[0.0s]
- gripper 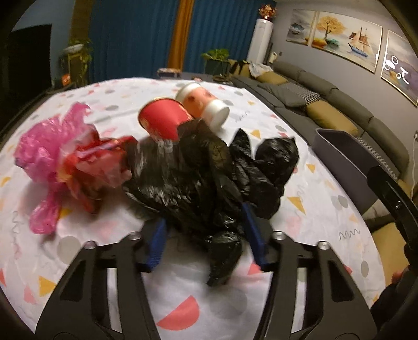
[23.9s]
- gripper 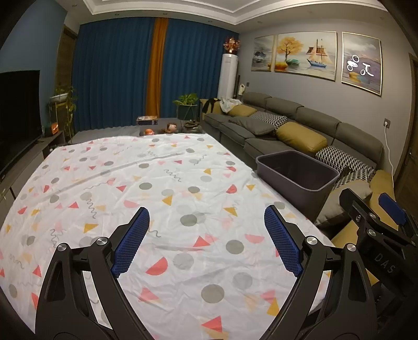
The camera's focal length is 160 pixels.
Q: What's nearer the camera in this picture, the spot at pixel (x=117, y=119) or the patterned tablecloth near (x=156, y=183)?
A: The nearer one is the patterned tablecloth near (x=156, y=183).
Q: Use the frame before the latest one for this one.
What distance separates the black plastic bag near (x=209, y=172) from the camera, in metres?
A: It's 0.11 m away.
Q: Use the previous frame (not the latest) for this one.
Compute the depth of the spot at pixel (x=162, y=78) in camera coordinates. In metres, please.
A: Estimated at 1.37 m.
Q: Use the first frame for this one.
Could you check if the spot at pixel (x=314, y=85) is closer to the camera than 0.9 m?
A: no
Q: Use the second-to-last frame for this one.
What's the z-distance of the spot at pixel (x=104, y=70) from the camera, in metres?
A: Maybe 2.18 m.
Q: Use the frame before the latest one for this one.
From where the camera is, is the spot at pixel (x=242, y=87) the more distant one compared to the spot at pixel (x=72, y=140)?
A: yes
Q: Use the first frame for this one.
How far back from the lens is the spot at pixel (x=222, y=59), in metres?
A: 1.17 m or so.
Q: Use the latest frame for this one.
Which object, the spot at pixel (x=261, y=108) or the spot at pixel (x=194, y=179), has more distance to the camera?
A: The spot at pixel (x=261, y=108).
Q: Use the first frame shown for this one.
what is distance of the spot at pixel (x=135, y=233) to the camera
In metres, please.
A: Estimated at 0.08 m.
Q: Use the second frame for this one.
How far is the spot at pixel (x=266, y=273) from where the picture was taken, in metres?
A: Estimated at 0.20 m.
